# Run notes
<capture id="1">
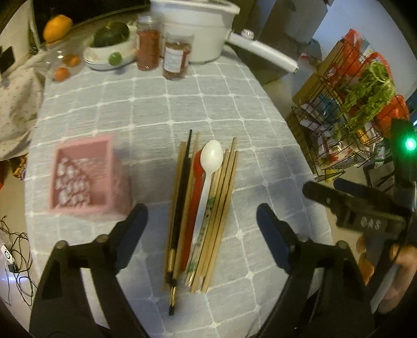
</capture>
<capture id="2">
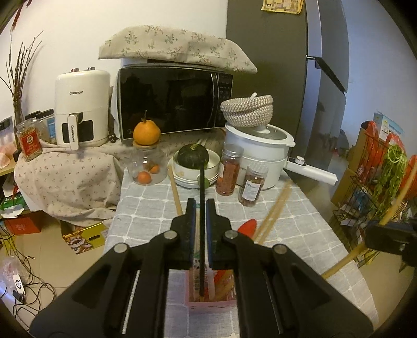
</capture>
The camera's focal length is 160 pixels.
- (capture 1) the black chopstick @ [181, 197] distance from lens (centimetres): 22
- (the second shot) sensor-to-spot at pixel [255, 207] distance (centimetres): 43
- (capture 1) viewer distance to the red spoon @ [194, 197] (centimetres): 22
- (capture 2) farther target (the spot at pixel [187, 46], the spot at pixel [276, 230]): spot at pixel [187, 46]
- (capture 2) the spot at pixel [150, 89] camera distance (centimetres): 46
